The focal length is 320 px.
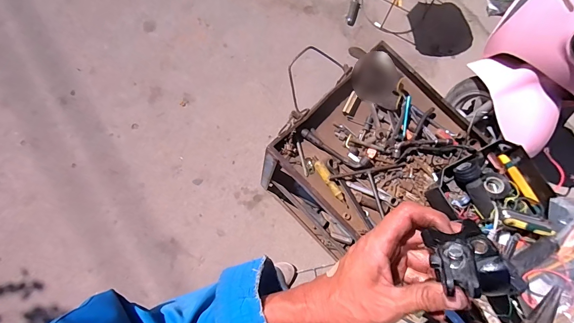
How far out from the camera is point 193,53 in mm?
1511

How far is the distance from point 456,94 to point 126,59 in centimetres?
146.2

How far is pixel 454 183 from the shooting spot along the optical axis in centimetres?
71.5

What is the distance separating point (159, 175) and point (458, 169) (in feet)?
3.675

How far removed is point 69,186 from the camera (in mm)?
1294

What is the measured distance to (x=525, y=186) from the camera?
2.251 ft

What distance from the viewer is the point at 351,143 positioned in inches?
29.87

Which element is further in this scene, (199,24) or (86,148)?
(199,24)

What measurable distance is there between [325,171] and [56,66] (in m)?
1.386

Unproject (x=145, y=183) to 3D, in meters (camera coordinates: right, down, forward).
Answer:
(-0.591, 0.091, 1.331)

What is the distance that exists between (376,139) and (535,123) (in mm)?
692

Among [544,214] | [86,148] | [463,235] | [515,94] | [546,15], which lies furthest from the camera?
[86,148]

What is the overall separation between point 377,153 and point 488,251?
0.509 meters

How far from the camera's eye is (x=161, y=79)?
4.855 feet

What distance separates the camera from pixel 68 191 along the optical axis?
128.6cm

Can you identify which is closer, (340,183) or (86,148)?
(340,183)

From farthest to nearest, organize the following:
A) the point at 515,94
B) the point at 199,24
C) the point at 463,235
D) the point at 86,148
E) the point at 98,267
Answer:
the point at 199,24 > the point at 86,148 > the point at 98,267 > the point at 515,94 > the point at 463,235

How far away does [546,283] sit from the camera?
0.604 meters

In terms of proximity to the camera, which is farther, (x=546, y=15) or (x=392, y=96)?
(x=546, y=15)

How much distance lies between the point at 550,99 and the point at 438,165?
1.959 ft

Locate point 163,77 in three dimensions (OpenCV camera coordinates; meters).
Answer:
(-0.572, -0.389, 1.481)

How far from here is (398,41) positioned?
5.204 ft

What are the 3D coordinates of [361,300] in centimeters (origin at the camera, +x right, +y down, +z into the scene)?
(6.4, 11.9, 27.5)
